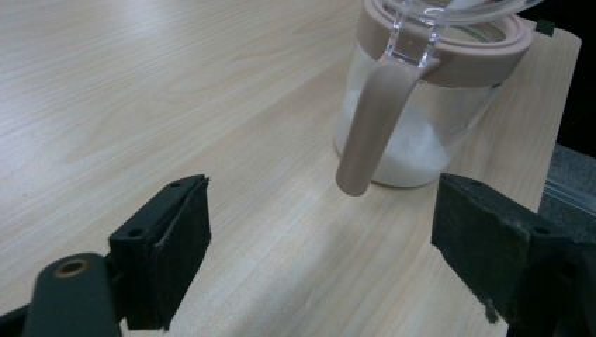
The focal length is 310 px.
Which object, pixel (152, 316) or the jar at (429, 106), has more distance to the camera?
The jar at (429, 106)
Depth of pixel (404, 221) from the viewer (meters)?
0.18 m
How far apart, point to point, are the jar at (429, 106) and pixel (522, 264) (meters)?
0.10 m
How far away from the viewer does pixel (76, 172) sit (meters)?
0.18 m
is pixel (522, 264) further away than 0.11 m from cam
Nope
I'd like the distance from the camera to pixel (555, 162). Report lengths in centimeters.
101 cm
